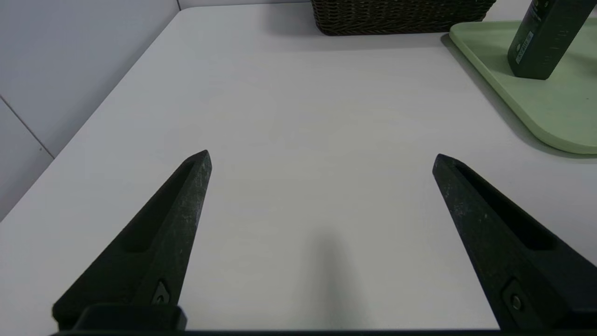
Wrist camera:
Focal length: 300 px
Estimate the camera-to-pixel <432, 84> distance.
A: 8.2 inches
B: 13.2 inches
B
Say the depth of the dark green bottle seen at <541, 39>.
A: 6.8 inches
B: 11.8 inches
B
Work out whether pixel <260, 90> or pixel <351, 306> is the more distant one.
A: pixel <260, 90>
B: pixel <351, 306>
A
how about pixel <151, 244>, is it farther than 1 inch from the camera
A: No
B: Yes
B
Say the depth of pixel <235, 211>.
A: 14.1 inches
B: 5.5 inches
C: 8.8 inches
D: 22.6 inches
C
